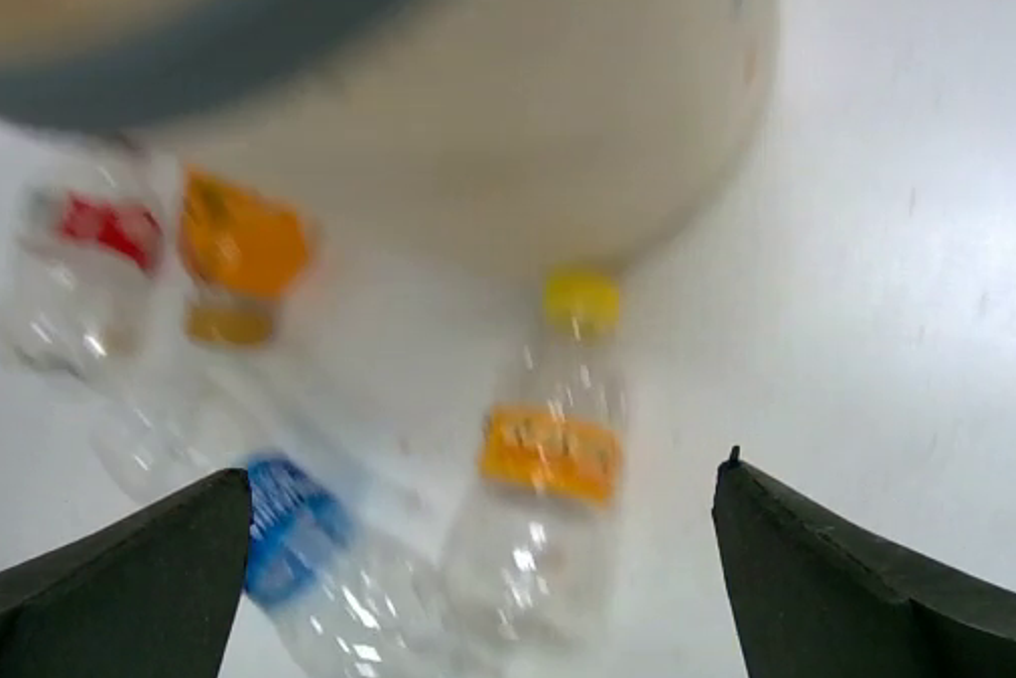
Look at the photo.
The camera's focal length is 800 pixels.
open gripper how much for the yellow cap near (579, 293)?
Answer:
2.2 centimetres, roughly.
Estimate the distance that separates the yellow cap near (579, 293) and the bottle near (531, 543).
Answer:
About 11.3 centimetres apart.
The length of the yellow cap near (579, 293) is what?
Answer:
Estimated 3.2 centimetres.
